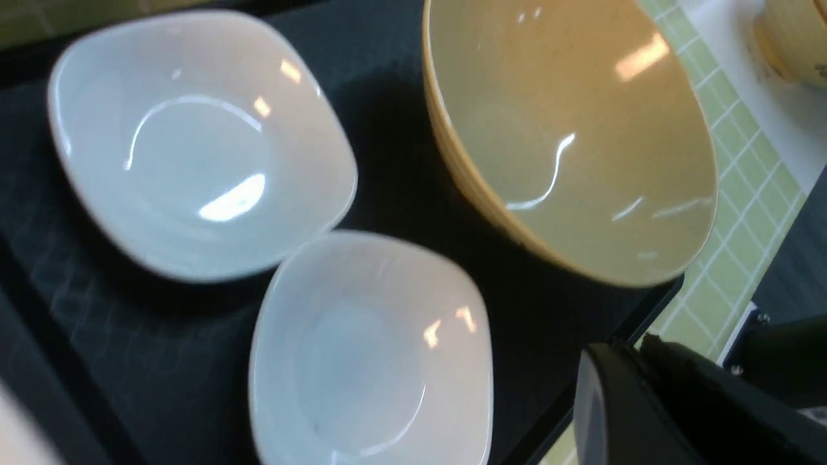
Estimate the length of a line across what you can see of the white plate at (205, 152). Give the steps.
Real size ≈ 12.8 cm
Edge pixels: (84, 206), (311, 74)
Size in the image = sqrt((311 - 84)^2 + (206 - 74)^2) = 263 px
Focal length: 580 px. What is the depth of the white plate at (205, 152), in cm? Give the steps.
Depth = focal length * real size / size in the image = 580 * 12.8 / 263 = 28.2 cm
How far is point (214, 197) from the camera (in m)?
0.283
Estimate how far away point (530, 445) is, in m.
0.331
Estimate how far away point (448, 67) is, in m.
0.359
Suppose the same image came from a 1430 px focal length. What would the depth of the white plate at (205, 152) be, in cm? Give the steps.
Depth = focal length * real size / size in the image = 1430 * 12.8 / 263 = 69.6 cm
